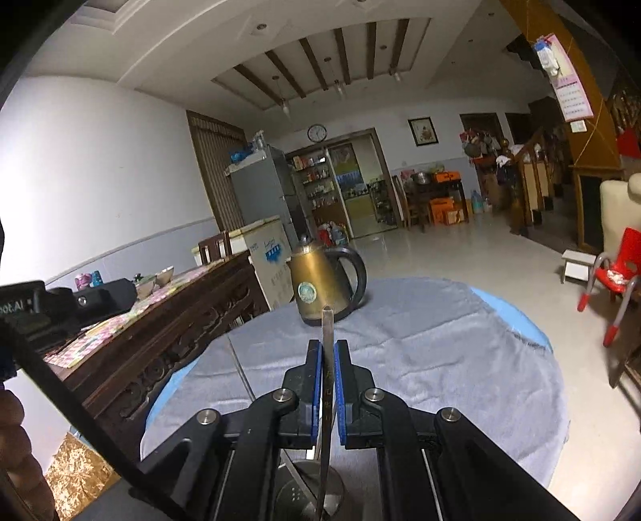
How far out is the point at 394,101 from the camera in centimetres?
361.1

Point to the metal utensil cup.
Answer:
(310,495)

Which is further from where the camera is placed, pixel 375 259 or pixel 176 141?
pixel 375 259

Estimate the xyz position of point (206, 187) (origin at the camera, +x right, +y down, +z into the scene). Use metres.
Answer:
(-1.332, -1.071, 2.404)

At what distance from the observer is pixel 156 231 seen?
1629 mm

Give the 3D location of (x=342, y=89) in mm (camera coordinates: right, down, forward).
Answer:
(228, -2491, 2462)

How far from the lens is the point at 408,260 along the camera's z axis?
267.4 cm

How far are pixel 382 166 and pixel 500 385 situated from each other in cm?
470.8

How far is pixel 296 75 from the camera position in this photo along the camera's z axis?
2478mm

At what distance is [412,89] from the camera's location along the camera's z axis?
343.0 cm

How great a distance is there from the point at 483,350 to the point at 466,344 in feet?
0.124

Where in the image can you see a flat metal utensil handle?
(327, 332)

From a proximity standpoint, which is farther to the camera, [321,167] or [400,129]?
[321,167]

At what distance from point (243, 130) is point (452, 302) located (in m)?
4.391

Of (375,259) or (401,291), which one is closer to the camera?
(401,291)

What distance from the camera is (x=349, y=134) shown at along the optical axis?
401.3 centimetres

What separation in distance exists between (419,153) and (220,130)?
11.467 feet

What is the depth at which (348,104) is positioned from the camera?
3.764 m

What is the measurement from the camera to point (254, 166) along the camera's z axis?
278.2cm
